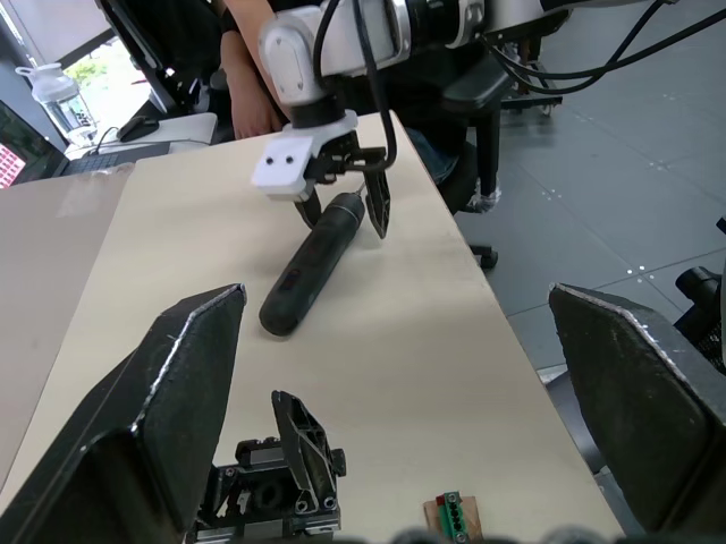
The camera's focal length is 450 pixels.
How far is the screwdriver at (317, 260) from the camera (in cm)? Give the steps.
Real size ≈ 3.4 cm
Opposite edges: (299, 249), (332, 270)
Apparent size = sqrt((332 - 299)^2 + (270 - 249)^2) = 39 px
Distance from the camera = focal length * real size / apparent size = 450 * 3.4 / 39 = 39.2 cm
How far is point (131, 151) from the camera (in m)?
1.00
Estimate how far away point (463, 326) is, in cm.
35.1
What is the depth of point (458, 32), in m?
0.33
